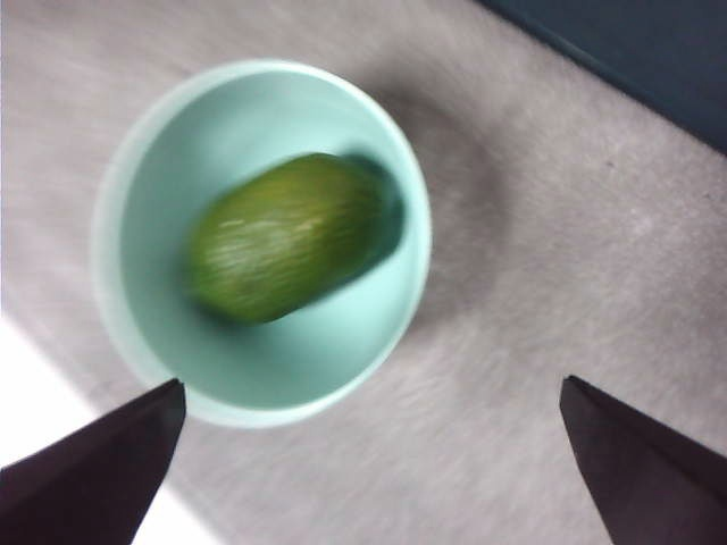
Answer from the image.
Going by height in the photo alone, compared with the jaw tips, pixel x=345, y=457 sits lower.
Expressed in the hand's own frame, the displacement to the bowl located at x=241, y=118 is 5 cm to the left, 6 cm up and 10 cm forward.
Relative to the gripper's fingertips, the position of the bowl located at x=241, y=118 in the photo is higher.
